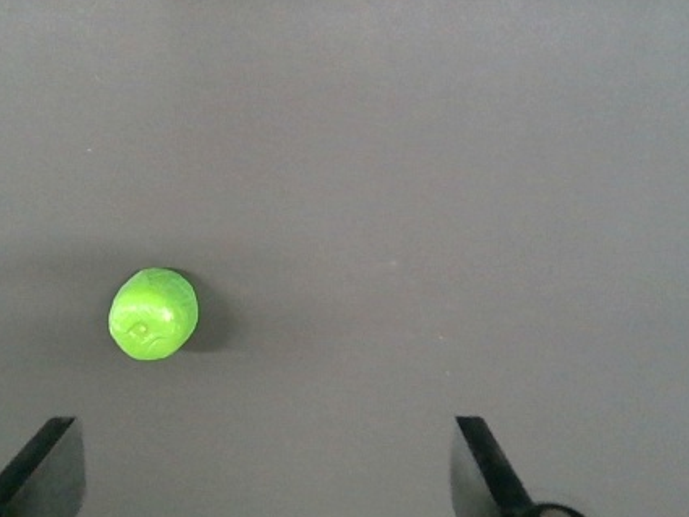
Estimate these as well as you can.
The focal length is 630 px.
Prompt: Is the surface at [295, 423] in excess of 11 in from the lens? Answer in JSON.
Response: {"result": true}

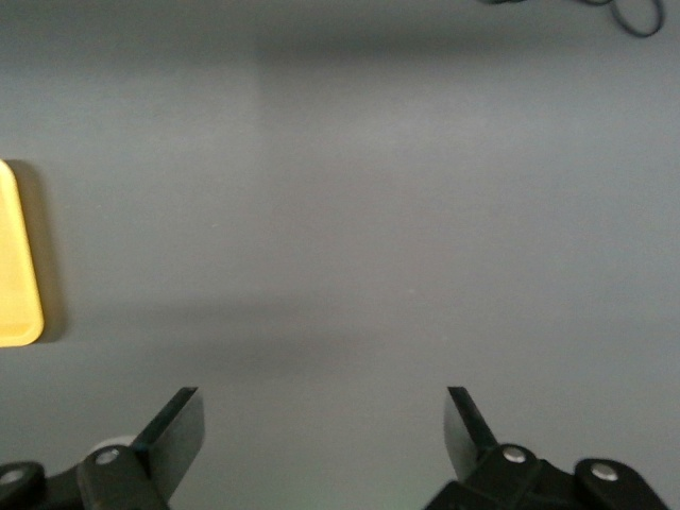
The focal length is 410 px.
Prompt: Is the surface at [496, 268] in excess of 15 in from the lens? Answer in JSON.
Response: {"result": true}

